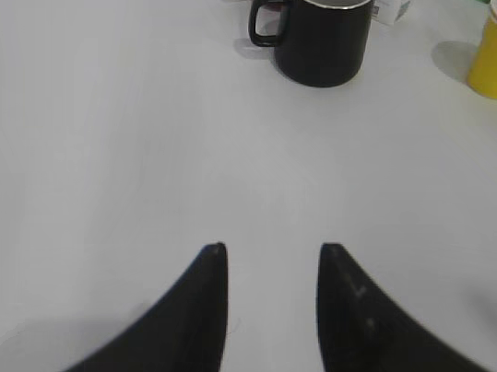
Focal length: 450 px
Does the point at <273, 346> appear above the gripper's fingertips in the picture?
no
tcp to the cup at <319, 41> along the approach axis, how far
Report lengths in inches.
13 in
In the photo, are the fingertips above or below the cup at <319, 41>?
below
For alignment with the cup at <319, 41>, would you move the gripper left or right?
right
